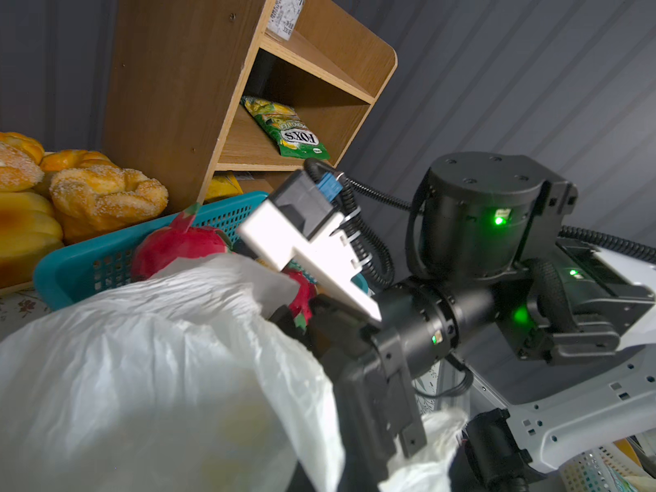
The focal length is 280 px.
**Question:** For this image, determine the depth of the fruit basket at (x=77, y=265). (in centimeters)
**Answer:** About 26.3 centimeters from the camera.

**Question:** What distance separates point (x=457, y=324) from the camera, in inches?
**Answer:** Depth: 6.8 inches.

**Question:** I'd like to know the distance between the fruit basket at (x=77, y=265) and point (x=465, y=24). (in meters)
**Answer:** I'd say 0.690 meters.

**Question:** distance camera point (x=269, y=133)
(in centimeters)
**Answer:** Maybe 51.9 centimeters.

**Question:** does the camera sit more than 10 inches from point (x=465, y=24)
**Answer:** Yes

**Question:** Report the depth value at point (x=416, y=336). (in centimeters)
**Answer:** Looks like 16.1 centimeters.

